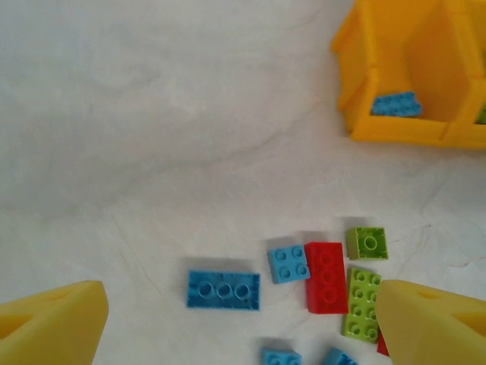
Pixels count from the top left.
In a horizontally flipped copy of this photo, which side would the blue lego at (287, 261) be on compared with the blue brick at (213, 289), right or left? Left.
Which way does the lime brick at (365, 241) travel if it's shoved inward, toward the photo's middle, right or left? Left.
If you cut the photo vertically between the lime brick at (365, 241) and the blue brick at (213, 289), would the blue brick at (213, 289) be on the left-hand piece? Yes.
